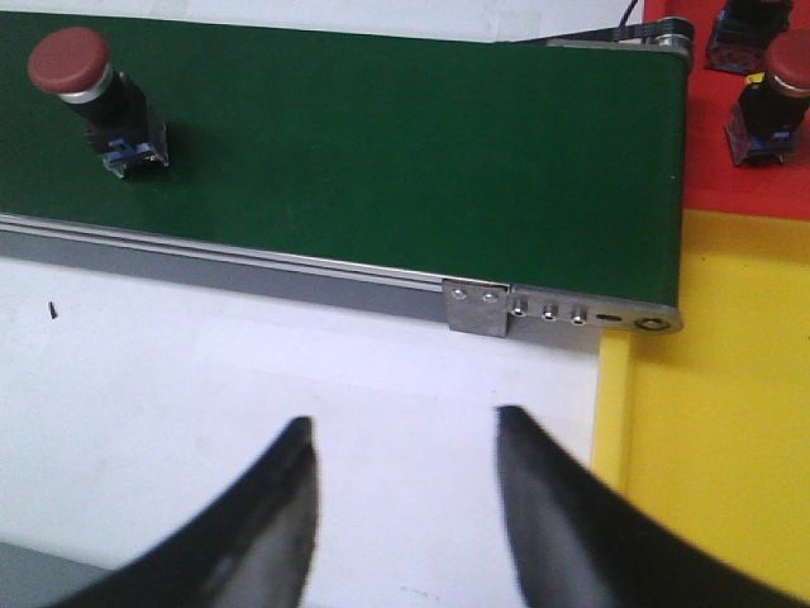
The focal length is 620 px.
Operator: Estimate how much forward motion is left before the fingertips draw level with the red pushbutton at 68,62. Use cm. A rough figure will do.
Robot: 21 cm
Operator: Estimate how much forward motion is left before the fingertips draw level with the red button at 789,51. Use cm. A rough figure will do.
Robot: 24 cm
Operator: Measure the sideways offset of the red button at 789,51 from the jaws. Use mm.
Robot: right by 194 mm
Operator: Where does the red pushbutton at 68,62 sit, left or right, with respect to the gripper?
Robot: left
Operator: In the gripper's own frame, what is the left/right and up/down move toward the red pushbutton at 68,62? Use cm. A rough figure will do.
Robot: left by 15 cm; up by 7 cm
